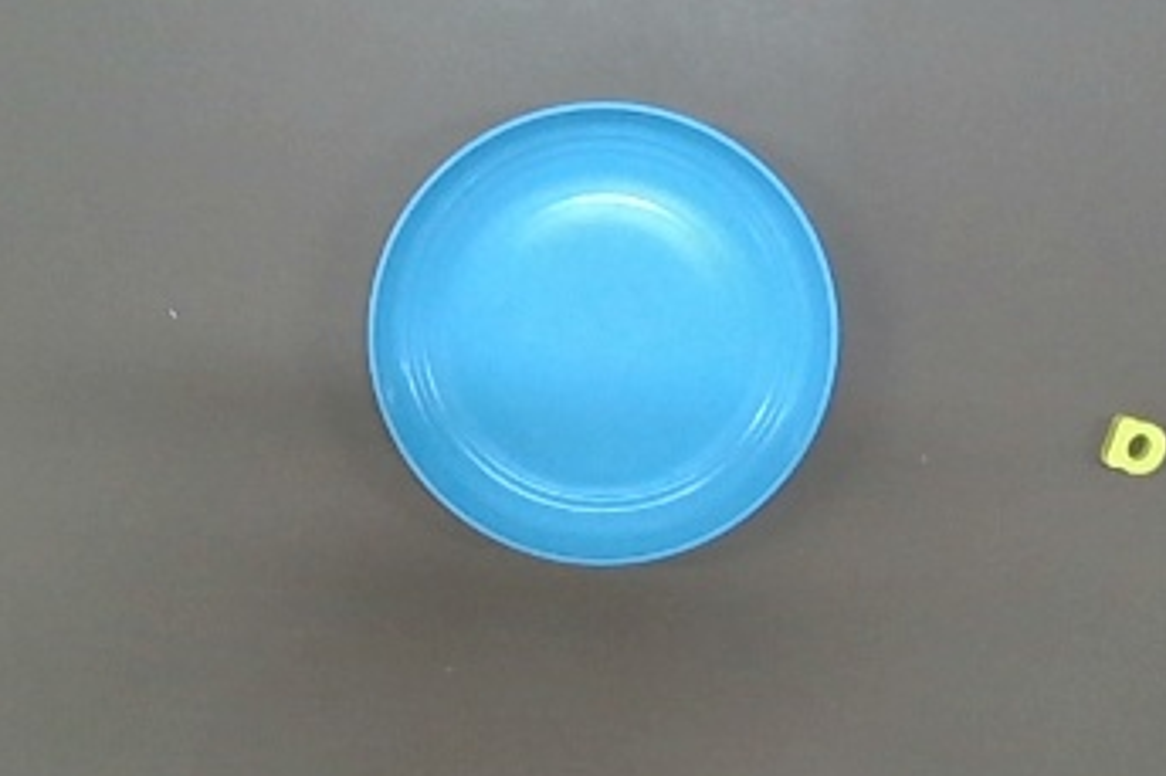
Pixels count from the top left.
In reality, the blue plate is 19.6 cm wide.
